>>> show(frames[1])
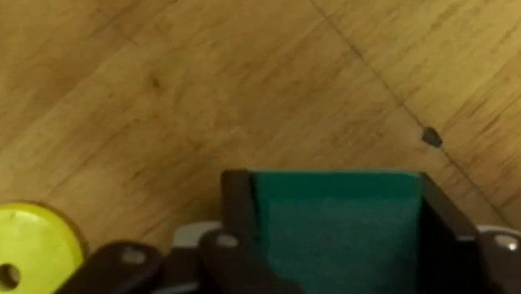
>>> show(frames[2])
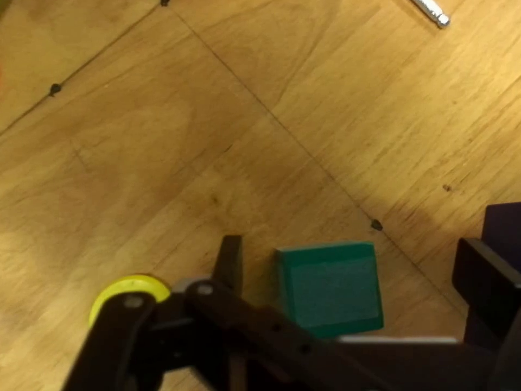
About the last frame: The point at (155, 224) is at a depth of 19 cm.
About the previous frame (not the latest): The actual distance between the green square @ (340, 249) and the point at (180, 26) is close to 8 cm.
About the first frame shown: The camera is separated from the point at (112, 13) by 17 cm.
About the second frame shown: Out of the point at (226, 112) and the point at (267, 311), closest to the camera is the point at (267, 311).
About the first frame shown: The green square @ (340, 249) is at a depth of 15 cm.
